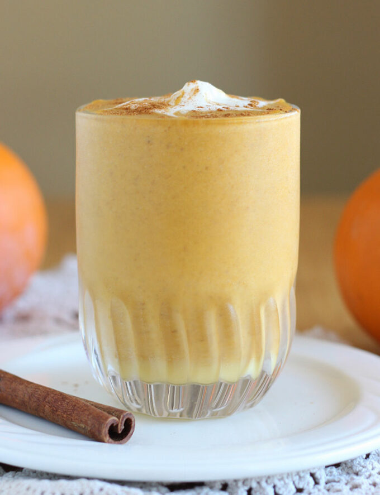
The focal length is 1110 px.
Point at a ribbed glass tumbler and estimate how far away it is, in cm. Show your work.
Pixel: (188, 258)
Endpoints: (185, 118), (188, 417)
Size in pixels = sqrt((188 - 185)^2 + (417 - 118)^2) = 299 px
Actual size ≈ 9.3 cm
Depth = focal length * actual size / size in pixels = 1110 * 9.3 / 299 = 34.5 cm
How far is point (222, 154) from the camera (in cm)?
33.2
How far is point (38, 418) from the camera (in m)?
0.356
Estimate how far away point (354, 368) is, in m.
0.399
